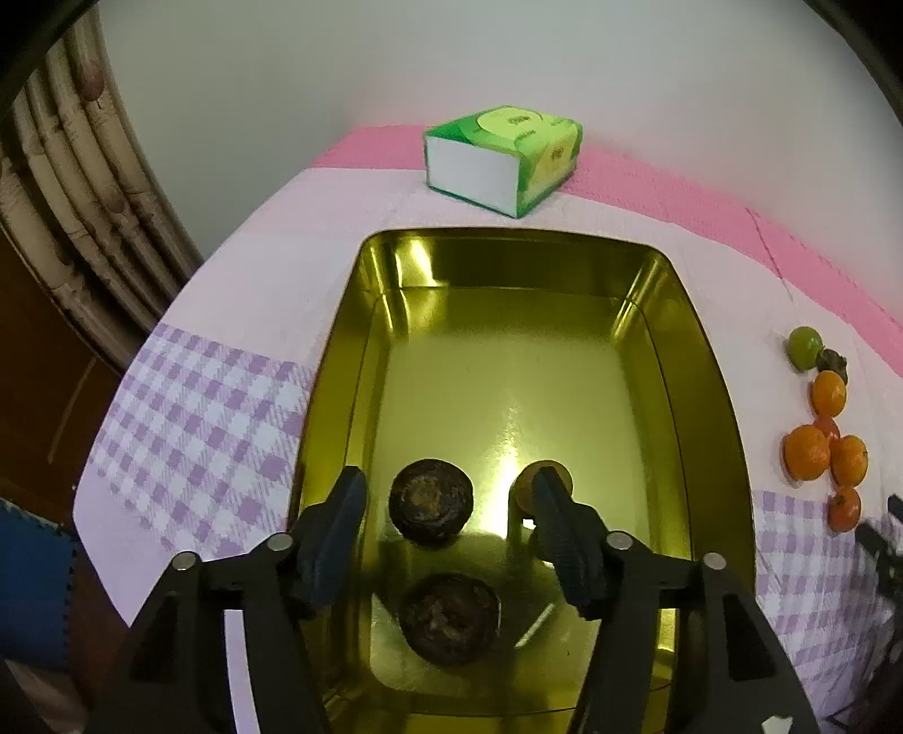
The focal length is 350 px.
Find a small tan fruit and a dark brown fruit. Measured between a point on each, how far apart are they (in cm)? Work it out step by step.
Small tan fruit: at (534, 486), depth ≈ 11.0 cm
Dark brown fruit: at (432, 506), depth ≈ 13.1 cm
Offset in the image plane ≈ 3.7 cm
Depth offset = 13.1 − 11.0 = 2.1 cm
Distance = √(offset in the image plane² + depth offset²) = √(3.7² + 2.1²) = 4.3 cm
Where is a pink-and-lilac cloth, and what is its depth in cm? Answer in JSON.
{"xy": [215, 407], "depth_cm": 18.2}
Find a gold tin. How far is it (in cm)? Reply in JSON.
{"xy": [717, 407], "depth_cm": 12.4}
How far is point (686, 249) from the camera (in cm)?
24.3
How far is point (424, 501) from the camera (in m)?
0.132
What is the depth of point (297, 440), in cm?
17.0
